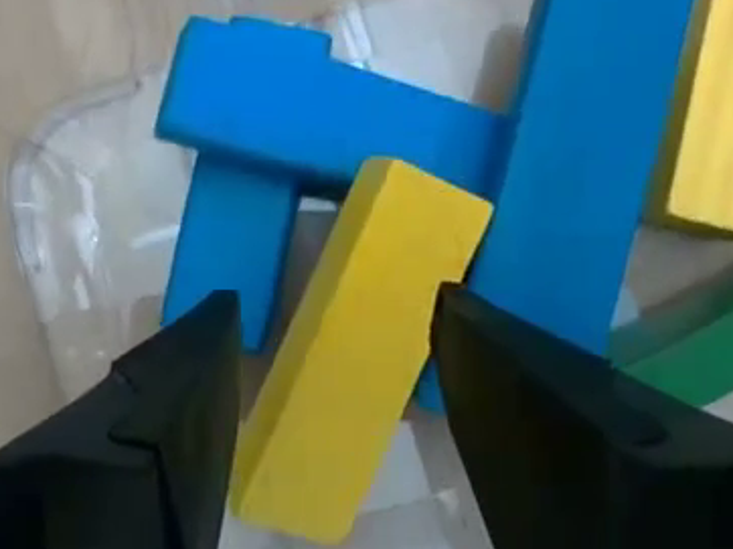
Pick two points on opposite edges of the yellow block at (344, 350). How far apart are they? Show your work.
Actual size ≈ 2.8 cm
Opposite edges: (290, 326), (415, 382)
Apparent size = √((415 - 290)² + (382 - 326)²) = 137 px
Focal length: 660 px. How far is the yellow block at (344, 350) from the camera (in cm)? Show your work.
Distance from the camera = focal length × actual size / apparent size = 660 × 2.8 / 137 = 13.5 cm
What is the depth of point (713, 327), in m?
0.134
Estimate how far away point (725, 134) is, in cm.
14.5
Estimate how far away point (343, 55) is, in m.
0.174
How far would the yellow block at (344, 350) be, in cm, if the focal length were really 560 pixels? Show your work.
Distance from the camera = focal length × actual size / apparent size = 560 × 2.8 / 137 = 11.4 cm
